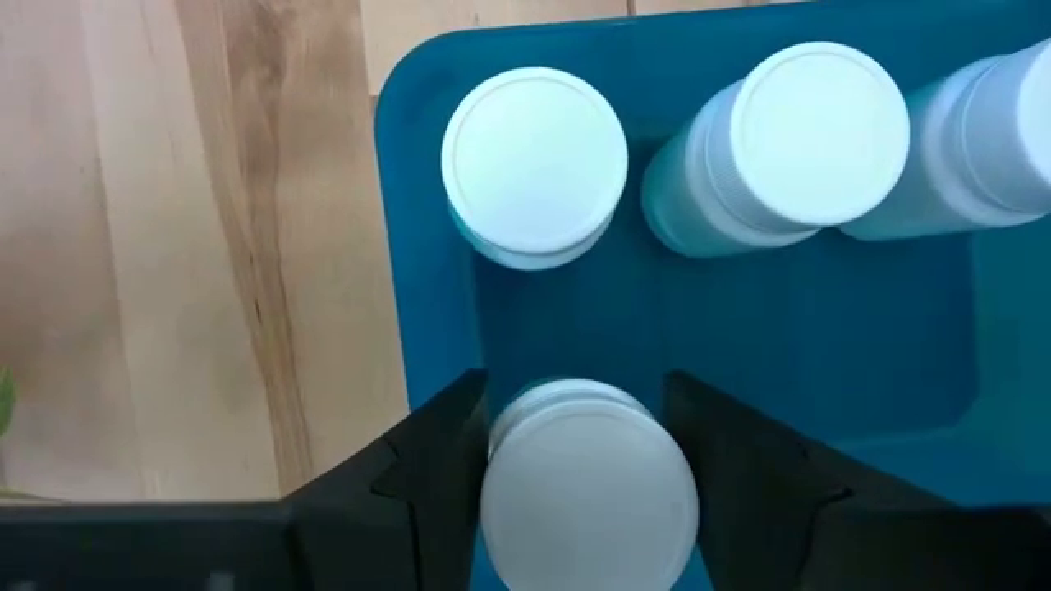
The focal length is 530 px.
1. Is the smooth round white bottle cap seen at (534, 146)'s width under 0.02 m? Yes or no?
no
